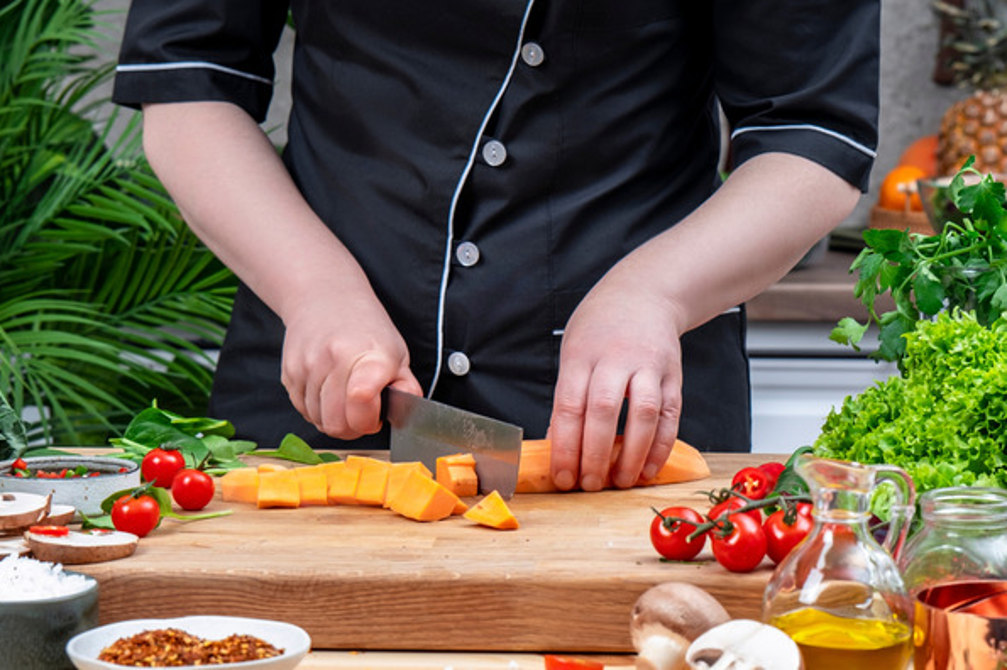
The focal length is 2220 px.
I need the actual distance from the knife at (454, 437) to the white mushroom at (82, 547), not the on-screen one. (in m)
0.30 meters.
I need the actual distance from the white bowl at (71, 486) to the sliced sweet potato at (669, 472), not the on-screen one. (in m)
0.42 meters.
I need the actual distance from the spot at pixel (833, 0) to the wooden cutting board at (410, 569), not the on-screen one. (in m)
0.59 meters.
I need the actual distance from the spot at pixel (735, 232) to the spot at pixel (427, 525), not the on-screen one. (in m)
0.32 meters.
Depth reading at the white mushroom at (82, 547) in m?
1.37 meters.
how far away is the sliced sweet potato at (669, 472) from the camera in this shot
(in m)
1.59 meters.
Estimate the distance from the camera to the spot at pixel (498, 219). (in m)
1.74 meters.
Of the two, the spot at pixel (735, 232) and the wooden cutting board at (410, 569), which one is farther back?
The spot at pixel (735, 232).
